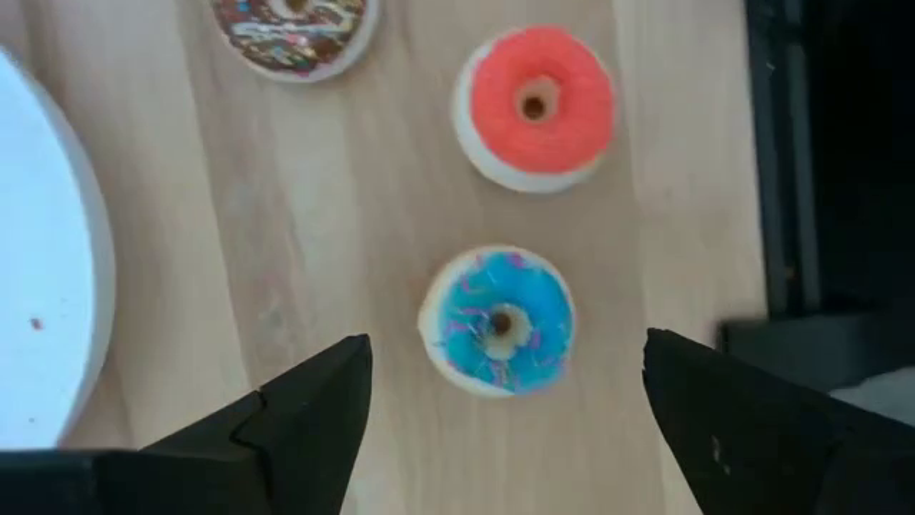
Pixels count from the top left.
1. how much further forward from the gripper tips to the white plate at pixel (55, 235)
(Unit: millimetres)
41 mm
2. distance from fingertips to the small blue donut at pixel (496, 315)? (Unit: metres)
0.035 m
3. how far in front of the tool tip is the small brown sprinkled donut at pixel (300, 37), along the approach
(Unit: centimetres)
4.9 cm
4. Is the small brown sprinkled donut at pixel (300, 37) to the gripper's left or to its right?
left
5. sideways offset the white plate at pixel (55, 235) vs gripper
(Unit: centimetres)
left: 13.8 cm
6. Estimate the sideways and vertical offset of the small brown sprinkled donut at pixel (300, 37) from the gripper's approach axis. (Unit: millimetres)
left: 56 mm, up: 71 mm
